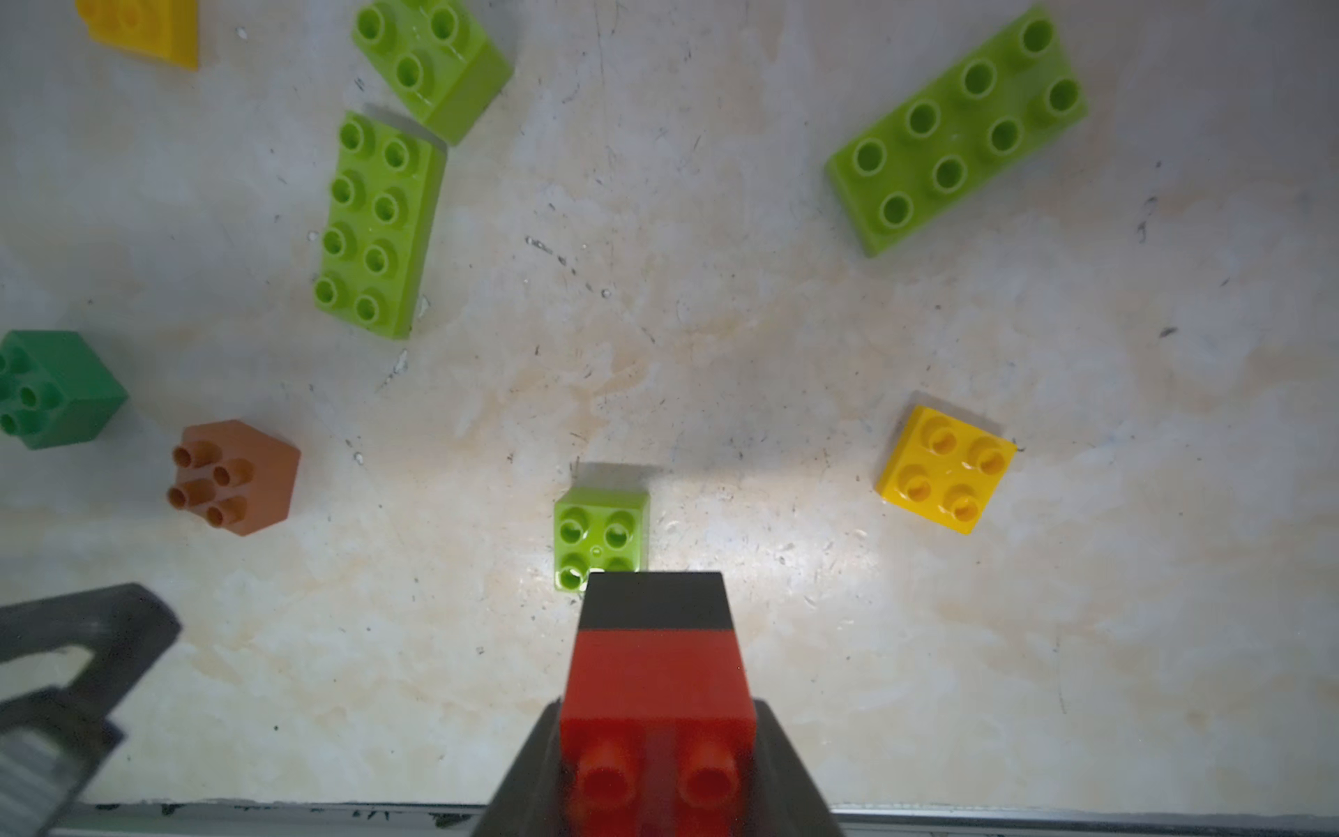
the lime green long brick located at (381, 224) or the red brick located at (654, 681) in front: The red brick
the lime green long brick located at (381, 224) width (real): 3.5 cm
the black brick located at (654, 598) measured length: 2.9 cm
